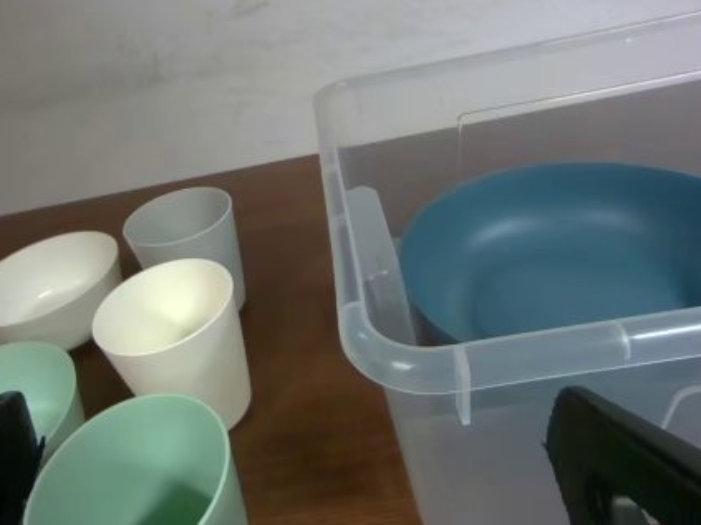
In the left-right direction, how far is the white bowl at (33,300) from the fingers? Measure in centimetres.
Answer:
Probably 22 cm left.
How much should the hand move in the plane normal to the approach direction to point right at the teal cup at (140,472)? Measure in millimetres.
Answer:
To center the teal cup at (140,472) on the tool axis, the gripper moves 70 mm left and 129 mm down.
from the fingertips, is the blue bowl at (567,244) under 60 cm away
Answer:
Yep
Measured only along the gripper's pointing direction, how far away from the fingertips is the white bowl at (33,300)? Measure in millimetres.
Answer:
305 mm more.
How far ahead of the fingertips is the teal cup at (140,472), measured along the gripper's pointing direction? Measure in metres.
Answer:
0.09 m or so.
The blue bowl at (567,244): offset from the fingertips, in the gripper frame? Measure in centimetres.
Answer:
It's 18 cm right, 9 cm down and 24 cm forward.
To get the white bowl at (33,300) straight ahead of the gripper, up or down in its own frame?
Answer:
Move the gripper down.
